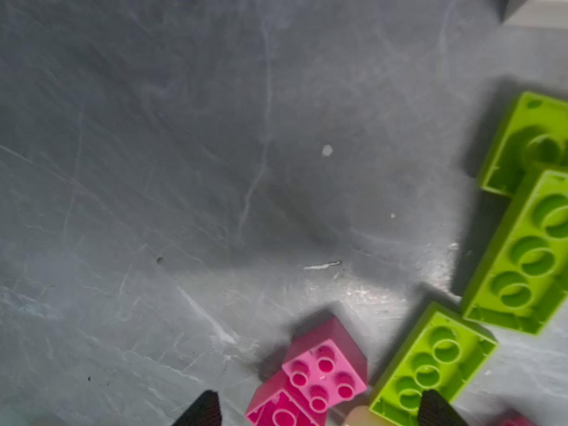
### If the small pink lego @ (325, 365) were moved halfway toward the lime green brick @ (446, 348), would it then be left of the lime green brick @ (446, 348) in the camera's view?
yes

### If the robot's rightward approach in the camera view was meant to end in line with the lime green brick @ (446, 348), which error did it make, overshot or stopped short?
stopped short

